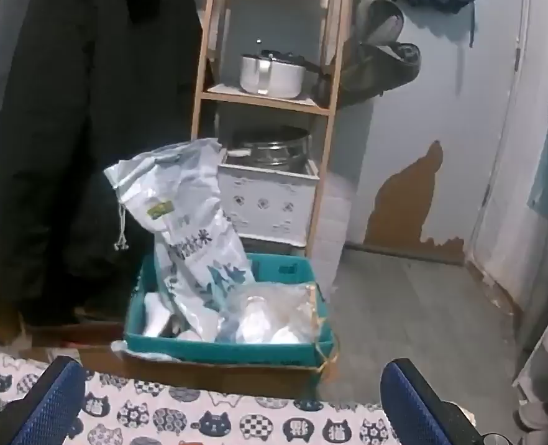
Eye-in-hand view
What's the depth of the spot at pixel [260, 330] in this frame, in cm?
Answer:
63.4 centimetres
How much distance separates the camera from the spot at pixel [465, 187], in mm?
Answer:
1688 millimetres
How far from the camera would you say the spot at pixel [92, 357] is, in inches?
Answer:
29.4 inches
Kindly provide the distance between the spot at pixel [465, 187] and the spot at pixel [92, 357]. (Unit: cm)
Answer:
169.8 centimetres
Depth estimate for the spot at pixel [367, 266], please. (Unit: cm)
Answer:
168.2 centimetres
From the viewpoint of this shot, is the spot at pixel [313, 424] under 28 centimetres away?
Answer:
No
